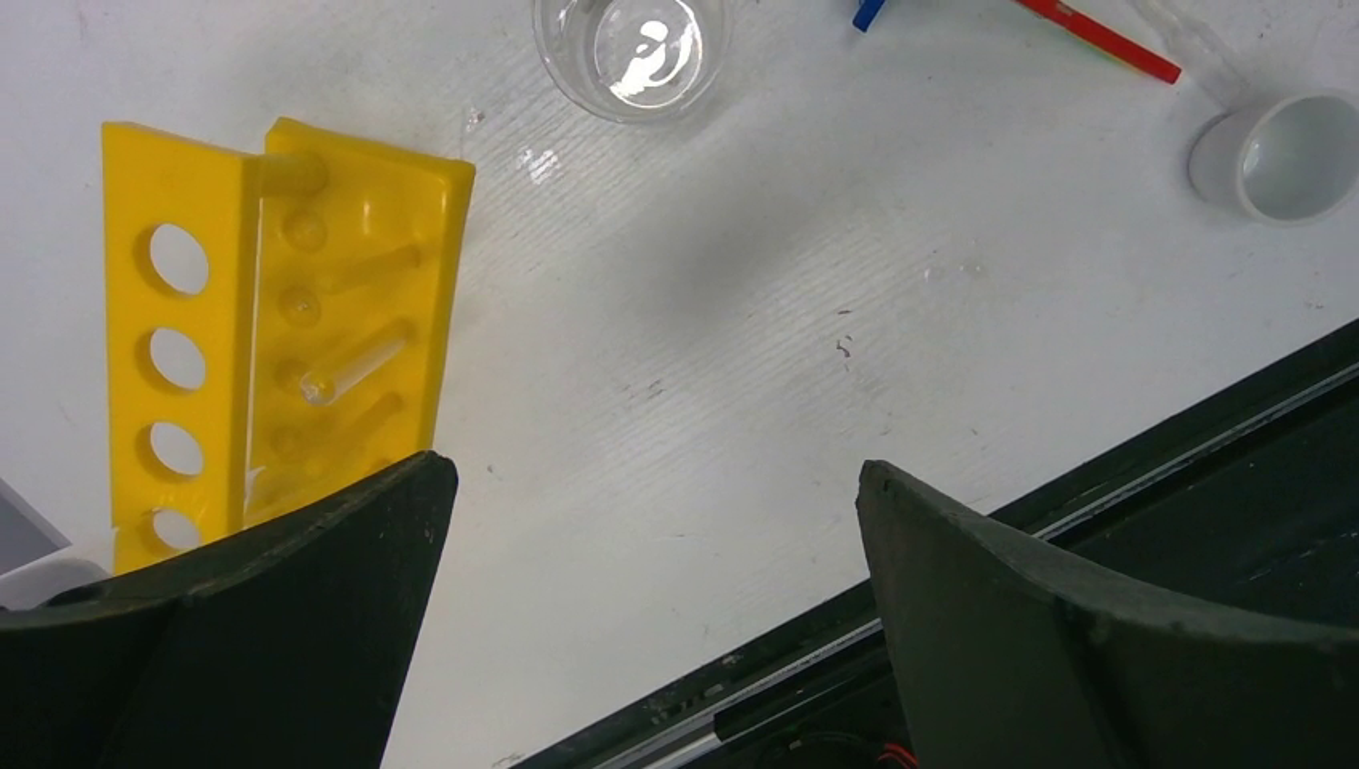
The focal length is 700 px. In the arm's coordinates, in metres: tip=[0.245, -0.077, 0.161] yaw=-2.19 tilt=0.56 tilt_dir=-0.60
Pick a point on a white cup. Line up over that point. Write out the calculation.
White cup: at (1276, 156)
Where the gripper would land: (672, 317)
Offset right in the picture: about 0.226 m
Offset up in the picture: about 0.068 m
Picture right, in the arm's axes = (cos(yaw), sin(yaw)) = (cos(-2.19), sin(-2.19)) = (-0.580, -0.814)
Picture up, in the arm's axes = (-sin(yaw), cos(yaw)) = (0.814, -0.580)
Move = offset right * picture right + offset up * picture up = 0.226 * (-0.580, -0.814) + 0.068 * (0.814, -0.580) = (-0.076, -0.223) m
Goal = tip + move = (0.245, -0.077) + (-0.076, -0.223) = (0.169, -0.300) m
Length of the move = sqrt((-0.076)^2 + (-0.223)^2) = 0.236 m
Already lined up (within 0.02 m)? 0.236 >= 0.02, so no
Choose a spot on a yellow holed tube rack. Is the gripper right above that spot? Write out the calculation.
Yellow holed tube rack: at (322, 220)
Where the gripper would land: (672, 317)
Offset right in the picture: about -0.138 m
Offset up in the picture: about 0.042 m
Picture right, in the arm's axes = (cos(yaw), sin(yaw)) = (cos(-2.19), sin(-2.19)) = (-0.580, -0.814)
Picture up, in the arm's axes = (-sin(yaw), cos(yaw)) = (0.814, -0.580)
Move = offset right * picture right + offset up * picture up = -0.138 * (-0.580, -0.814) + 0.042 * (0.814, -0.580) = (0.114, 0.088) m
Goal = tip + move = (0.245, -0.077) + (0.114, 0.088) = (0.359, 0.011) m
Length of the move = sqrt(0.114^2 + 0.088^2) = 0.144 m
Lined up (within 0.02 m)? 0.144 >= 0.02, so no
